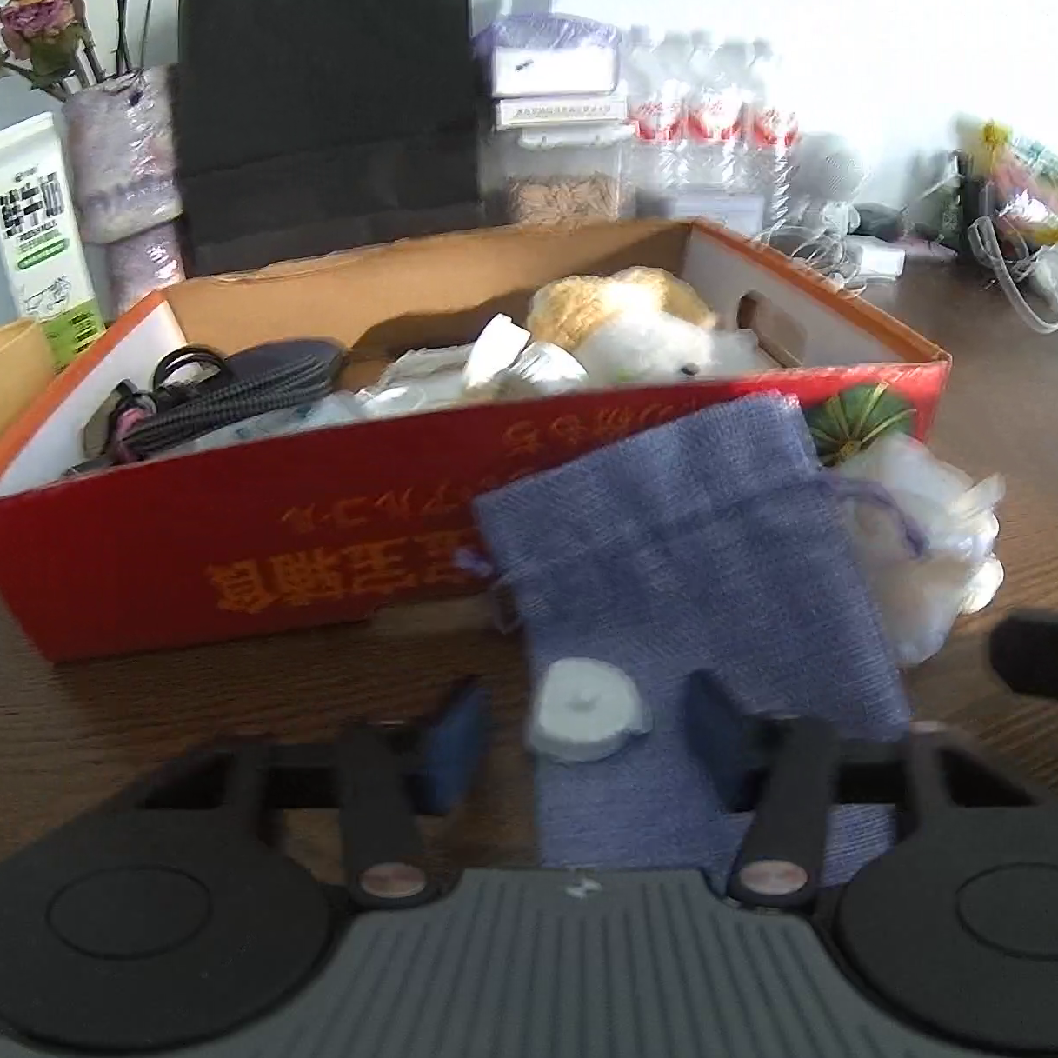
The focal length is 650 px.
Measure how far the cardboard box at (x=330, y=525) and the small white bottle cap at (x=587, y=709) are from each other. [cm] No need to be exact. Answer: Around 8 cm.
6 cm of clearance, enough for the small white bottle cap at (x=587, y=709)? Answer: yes
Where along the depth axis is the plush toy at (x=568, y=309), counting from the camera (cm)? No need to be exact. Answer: The camera is 27 cm from the plush toy at (x=568, y=309).
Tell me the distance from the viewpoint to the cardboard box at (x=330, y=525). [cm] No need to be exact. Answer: 17 cm, roughly.
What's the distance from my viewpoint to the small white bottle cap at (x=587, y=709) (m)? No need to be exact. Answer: Close to 0.16 m.
